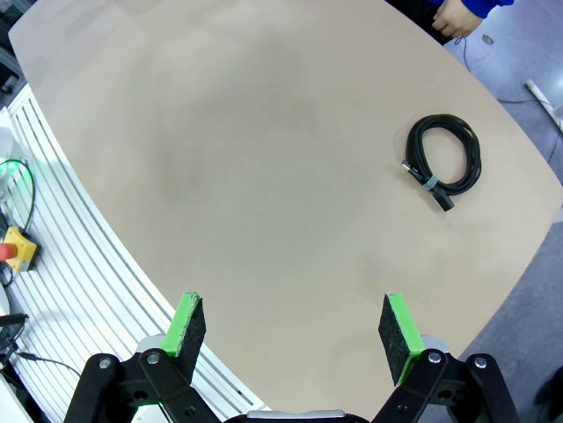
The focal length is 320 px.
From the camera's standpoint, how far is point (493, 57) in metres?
1.39

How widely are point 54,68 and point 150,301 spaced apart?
1.696 ft

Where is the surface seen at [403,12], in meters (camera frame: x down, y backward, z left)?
(-0.498, -0.613, -0.291)

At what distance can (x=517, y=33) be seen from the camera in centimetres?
140.7

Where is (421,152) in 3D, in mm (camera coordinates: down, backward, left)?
(-93, -404, -191)

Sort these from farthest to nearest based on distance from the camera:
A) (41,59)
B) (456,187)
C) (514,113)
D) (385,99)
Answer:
(514,113) → (41,59) → (385,99) → (456,187)

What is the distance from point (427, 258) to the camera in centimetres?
40.6

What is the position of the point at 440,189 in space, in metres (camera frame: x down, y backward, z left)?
(-0.040, -0.396, -0.215)

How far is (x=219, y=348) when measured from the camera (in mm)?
400

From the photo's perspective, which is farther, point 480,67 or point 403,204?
point 480,67

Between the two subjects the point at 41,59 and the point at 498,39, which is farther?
the point at 498,39

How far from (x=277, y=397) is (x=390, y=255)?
9.75 inches

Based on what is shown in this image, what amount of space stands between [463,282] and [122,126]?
56.6cm

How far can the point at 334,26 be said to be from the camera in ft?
1.49

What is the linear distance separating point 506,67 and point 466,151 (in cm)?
162.7

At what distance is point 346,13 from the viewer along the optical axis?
0.46m

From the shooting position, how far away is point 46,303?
0.56 meters

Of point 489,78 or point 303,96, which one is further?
point 489,78

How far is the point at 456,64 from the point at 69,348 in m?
0.95

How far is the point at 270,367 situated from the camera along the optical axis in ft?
1.30

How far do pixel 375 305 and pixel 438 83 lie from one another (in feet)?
1.18

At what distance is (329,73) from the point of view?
44.3 cm

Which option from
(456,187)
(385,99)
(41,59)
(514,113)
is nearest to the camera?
(456,187)
